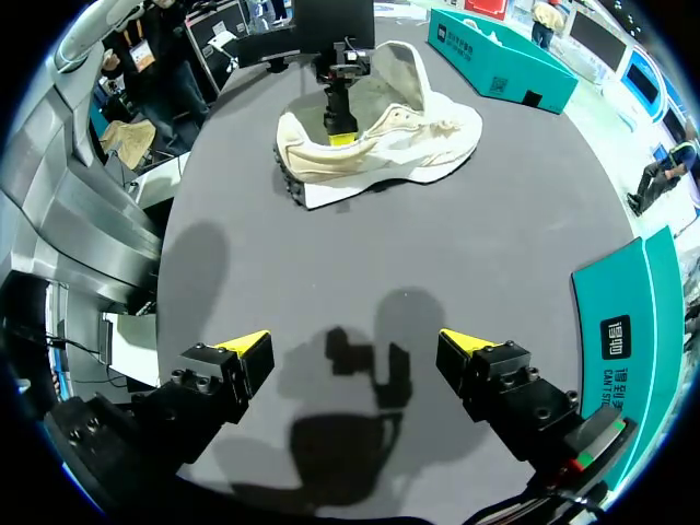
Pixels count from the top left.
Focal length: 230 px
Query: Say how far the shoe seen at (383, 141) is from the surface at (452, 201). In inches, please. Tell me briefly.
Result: That's roughly 4.8 inches.
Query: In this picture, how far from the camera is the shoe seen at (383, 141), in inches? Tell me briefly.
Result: Roughly 8.5 inches.
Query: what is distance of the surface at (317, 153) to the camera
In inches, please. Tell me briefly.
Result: It's about 8.7 inches away.
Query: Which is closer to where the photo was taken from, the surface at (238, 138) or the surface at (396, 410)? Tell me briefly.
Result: I'd say the surface at (396, 410).
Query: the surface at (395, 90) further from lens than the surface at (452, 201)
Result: No
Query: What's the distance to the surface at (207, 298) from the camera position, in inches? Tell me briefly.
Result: Roughly 9.9 inches.
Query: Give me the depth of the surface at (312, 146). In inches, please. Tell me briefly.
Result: Maybe 8.4 inches.
